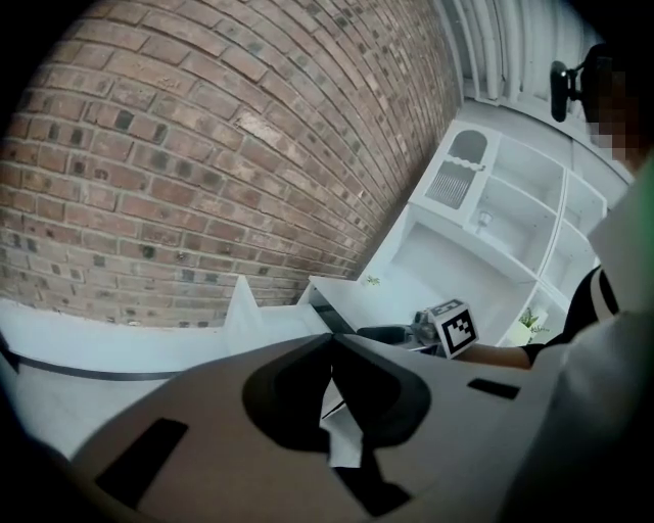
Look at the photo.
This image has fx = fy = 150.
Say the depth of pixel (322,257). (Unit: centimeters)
75.9 cm
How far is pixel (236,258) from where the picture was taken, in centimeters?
47.5 cm
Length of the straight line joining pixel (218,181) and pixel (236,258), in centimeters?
25.2 cm
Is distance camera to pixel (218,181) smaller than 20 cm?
no
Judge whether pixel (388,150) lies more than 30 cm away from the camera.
yes
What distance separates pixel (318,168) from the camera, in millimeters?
475 mm
